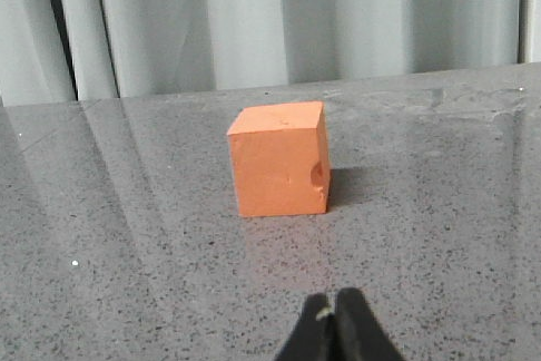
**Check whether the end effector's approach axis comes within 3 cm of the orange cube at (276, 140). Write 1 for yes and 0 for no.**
0

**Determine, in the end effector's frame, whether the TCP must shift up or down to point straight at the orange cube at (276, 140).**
Down.

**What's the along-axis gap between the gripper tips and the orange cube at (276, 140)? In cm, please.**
24.2 cm.

